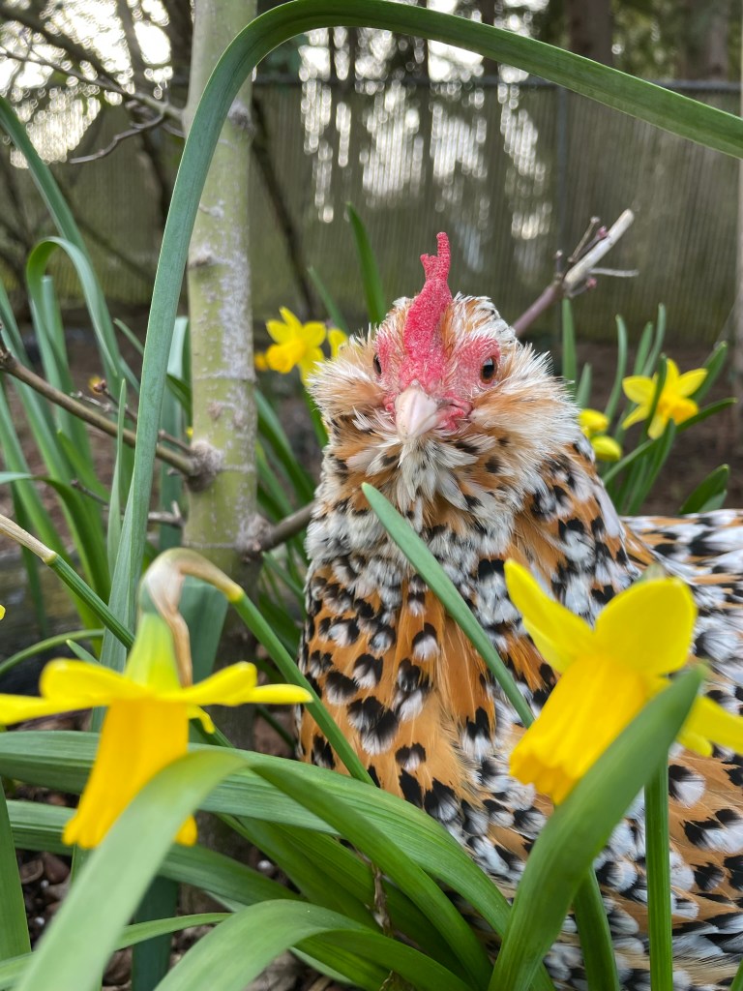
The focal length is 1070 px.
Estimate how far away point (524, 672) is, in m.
0.289
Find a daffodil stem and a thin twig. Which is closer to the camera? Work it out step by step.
Daffodil stem: at (90, 599), depth ~ 21.9 cm
Thin twig: at (578, 270), depth ~ 39.7 cm
Comparison: 21.9 < 39.7
Answer: daffodil stem
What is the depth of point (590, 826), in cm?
15.4
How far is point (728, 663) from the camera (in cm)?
30.8
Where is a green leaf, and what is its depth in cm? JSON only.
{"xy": [445, 593], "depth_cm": 21.1}
